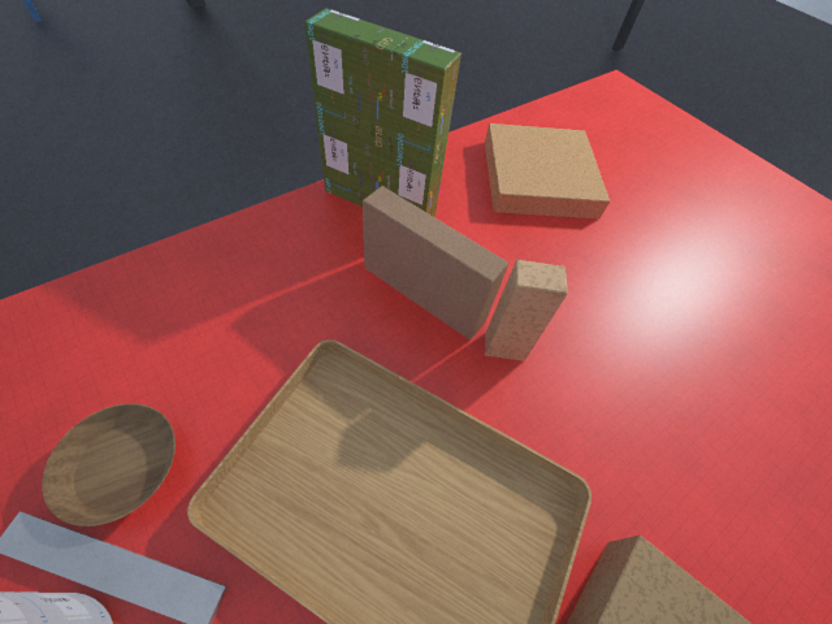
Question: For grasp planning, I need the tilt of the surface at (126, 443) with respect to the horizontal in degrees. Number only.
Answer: 0

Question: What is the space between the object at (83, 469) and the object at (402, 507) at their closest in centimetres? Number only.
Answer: 2.3

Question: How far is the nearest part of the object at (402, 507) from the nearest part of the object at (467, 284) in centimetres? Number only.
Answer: 6.9

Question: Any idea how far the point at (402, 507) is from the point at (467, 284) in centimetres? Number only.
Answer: 16.4

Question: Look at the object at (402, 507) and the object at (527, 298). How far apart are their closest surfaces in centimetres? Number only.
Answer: 6.2

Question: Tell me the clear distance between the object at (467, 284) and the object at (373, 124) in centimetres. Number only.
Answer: 4.6

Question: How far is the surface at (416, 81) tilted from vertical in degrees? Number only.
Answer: 0

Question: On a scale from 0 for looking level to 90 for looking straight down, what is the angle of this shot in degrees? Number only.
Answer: 56

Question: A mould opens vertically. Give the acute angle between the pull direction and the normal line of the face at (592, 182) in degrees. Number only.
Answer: 0

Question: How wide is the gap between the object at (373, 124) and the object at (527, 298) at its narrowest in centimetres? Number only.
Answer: 12.7

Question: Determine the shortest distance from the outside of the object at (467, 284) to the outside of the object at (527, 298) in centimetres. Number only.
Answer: 0.5

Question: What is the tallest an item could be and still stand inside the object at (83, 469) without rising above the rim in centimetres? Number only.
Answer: 1.4

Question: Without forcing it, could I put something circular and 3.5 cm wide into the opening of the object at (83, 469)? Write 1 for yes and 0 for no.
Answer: 1

